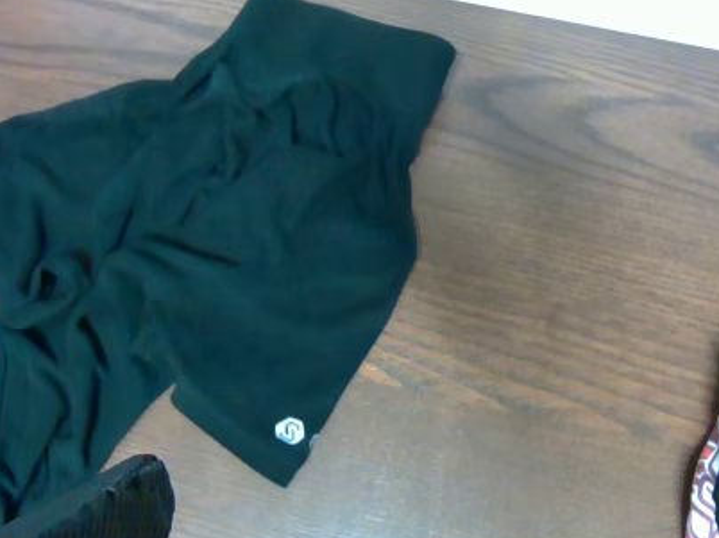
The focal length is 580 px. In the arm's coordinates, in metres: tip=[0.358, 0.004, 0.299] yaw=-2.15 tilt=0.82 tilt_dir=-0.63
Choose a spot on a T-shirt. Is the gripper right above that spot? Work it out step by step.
T-shirt: at (174, 215)
Going straight down, the gripper lands at: (416, 497)
Gap right in the image ≈ -0.187 m
Gap up in the image ≈ 0.196 m
Image right, in the arm's axes = (cos(yaw), sin(yaw)) = (cos(-2.15), sin(-2.15)) = (-0.547, -0.837)
Image up, in the arm's axes = (-sin(yaw), cos(yaw)) = (0.837, -0.547)
Move = gap right · image right + gap up · image up = -0.187 · (-0.547, -0.837) + 0.196 · (0.837, -0.547) = (0.266, 0.049) m
Target = tip + move = (0.358, 0.004) + (0.266, 0.049) = (0.624, 0.053) m
Distance to move = √(0.266² + 0.049²) = 0.270 m
Lined up (within 0.02 m)? 0.270 ≥ 0.02, so no
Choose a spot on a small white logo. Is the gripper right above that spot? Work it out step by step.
Small white logo: at (288, 429)
Going straight down, the gripper lands at: (416, 497)
Gap right in the image ≈ -0.086 m
Gap up in the image ≈ 0.042 m
Image right, in the arm's axes = (cos(yaw), sin(yaw)) = (cos(-2.15), sin(-2.15)) = (-0.547, -0.837)
Image up, in the arm's axes = (-sin(yaw), cos(yaw)) = (0.837, -0.547)
Move = gap right · image right + gap up · image up = -0.086 · (-0.547, -0.837) + 0.042 · (0.837, -0.547) = (0.082, 0.049) m
Target = tip + move = (0.358, 0.004) + (0.082, 0.049) = (0.440, 0.053) m
Distance to move = √(0.082² + 0.049²) = 0.096 m
Lined up (within 0.02 m)? 0.096 ≥ 0.02, so no
